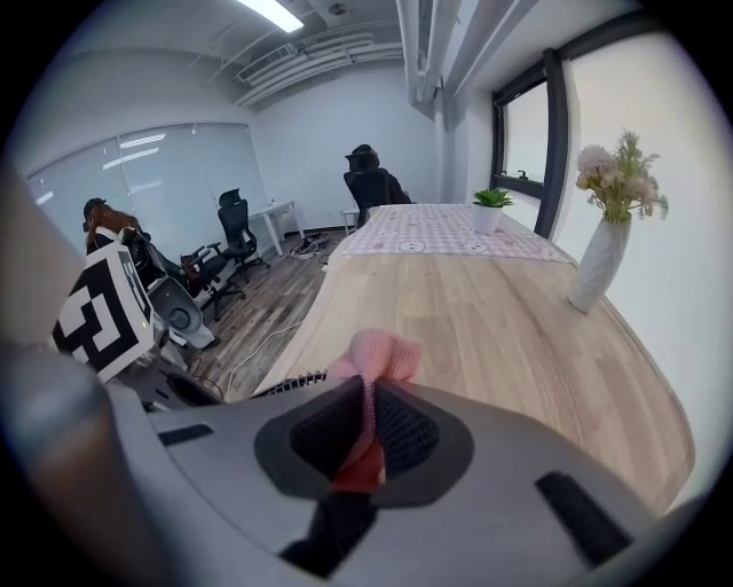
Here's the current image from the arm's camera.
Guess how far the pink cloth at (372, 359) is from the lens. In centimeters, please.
10.8
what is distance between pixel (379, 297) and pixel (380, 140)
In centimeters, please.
301.7
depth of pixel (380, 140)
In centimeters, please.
216.6
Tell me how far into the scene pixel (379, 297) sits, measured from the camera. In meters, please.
0.326
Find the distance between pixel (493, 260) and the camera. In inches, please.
15.1
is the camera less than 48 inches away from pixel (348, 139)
No
